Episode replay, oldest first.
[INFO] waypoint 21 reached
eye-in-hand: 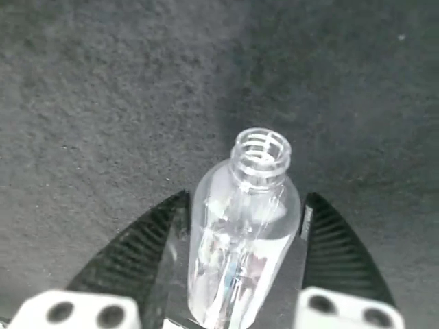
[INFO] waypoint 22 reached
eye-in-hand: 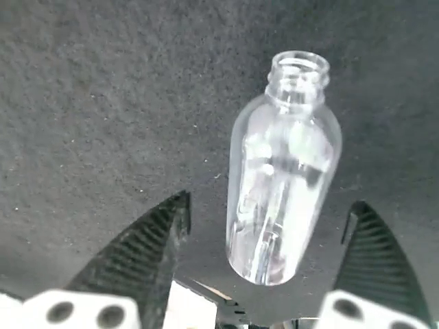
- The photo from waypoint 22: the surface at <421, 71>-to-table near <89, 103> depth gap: 33mm
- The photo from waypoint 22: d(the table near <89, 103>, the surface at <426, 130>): 149mm
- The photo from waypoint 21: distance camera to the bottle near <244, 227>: 114mm
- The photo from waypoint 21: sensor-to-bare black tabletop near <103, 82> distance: 117mm
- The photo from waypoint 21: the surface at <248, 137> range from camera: 109mm
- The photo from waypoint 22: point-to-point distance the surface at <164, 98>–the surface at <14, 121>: 85mm
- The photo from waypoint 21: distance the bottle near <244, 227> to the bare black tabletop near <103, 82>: 76mm
